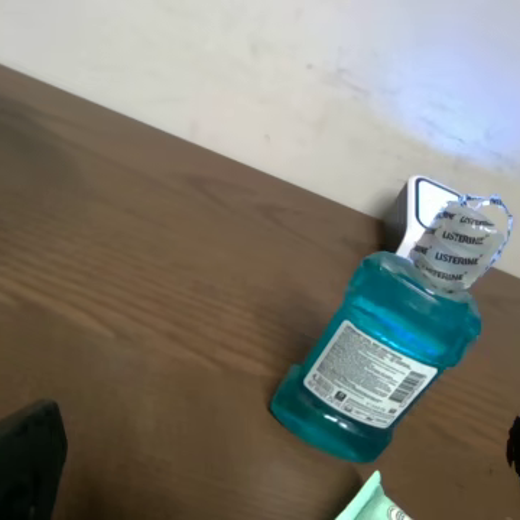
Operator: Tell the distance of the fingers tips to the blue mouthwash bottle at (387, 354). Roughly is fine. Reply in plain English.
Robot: The gap from the gripper tips to the blue mouthwash bottle at (387, 354) is around 16 cm.
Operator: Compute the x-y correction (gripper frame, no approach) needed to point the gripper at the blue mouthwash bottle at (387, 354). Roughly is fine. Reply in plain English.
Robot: Aligning the claw with the blue mouthwash bottle at (387, 354) in the gripper's own frame takes 5 cm to the right and 8 cm down.
